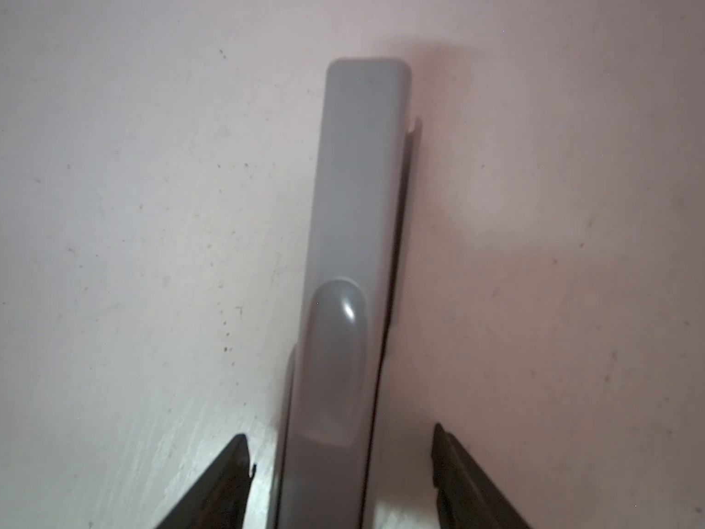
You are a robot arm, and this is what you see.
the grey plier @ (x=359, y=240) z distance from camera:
3.0 inches.
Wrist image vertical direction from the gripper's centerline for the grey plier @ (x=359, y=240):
Up.
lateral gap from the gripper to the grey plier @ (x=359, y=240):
Left: 0.1 inches.
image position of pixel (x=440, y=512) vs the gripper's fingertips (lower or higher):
Lower.
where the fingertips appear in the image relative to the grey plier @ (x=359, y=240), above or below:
Below.
